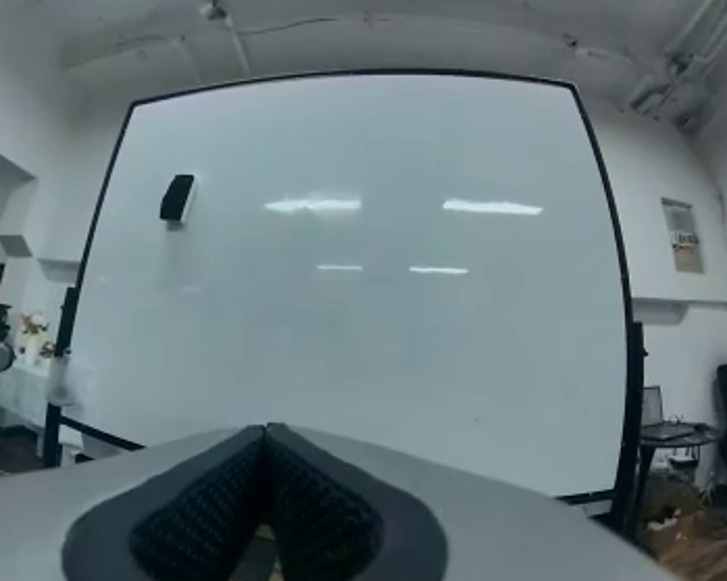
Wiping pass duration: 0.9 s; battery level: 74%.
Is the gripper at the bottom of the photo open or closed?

The gripper is closed, with its fingertips meeting.

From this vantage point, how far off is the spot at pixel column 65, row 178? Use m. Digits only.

1.801

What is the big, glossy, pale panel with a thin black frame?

It is a whiteboard.

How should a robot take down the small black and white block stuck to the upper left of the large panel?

Grip it gently by its sides and pull it straight off the surface.

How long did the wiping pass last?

0.9 s

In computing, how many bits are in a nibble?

Four bits

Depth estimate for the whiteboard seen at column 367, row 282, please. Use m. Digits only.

0.582

